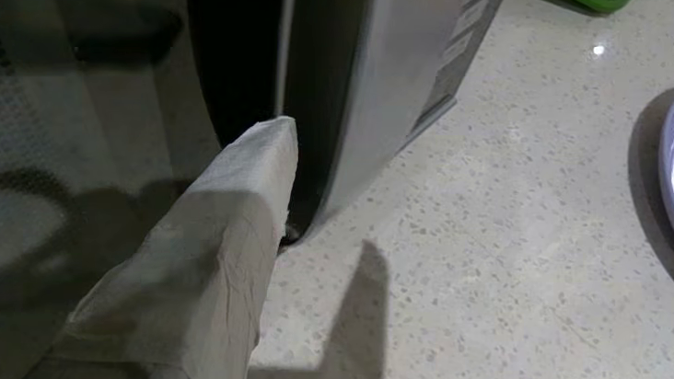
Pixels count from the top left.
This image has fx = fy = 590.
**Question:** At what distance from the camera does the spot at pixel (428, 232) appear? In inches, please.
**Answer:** 11.3 in.

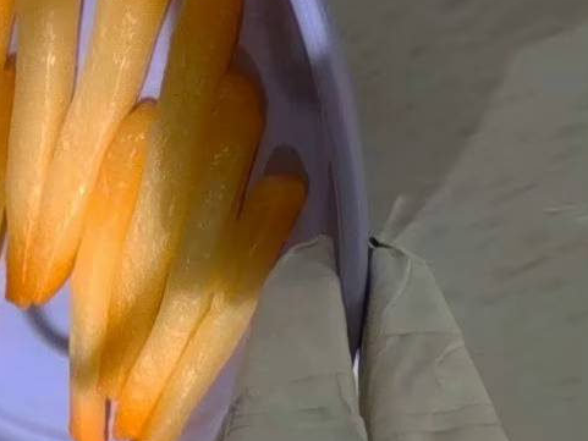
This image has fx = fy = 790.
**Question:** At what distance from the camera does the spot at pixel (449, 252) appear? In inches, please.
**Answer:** 7.0 in.

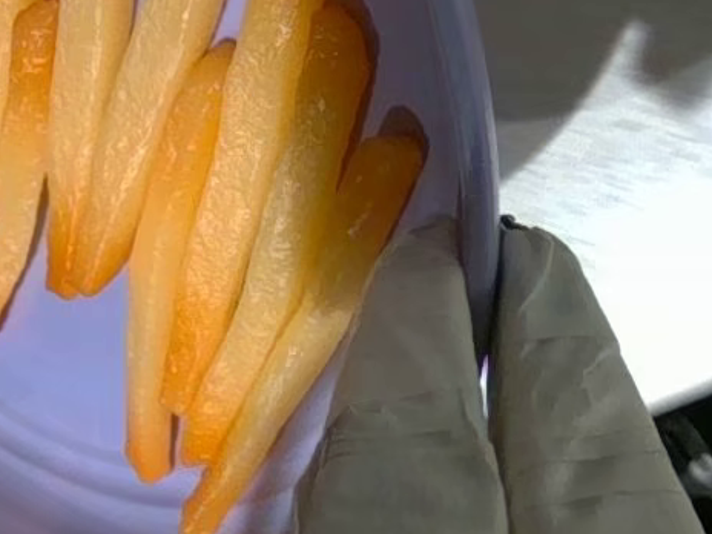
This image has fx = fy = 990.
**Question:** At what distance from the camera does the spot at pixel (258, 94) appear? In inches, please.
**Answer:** 5.6 in.

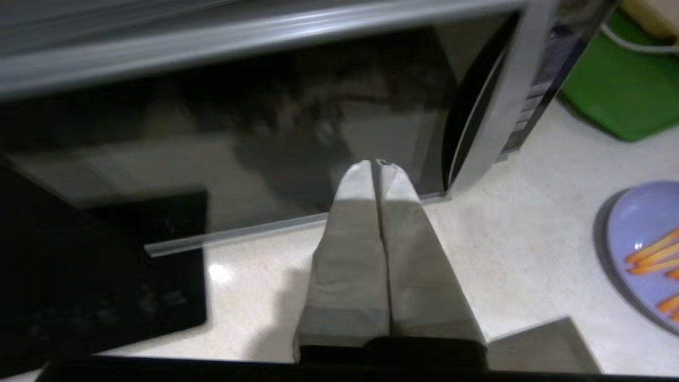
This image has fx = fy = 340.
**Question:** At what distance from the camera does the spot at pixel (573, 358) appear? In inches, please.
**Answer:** 14.0 in.

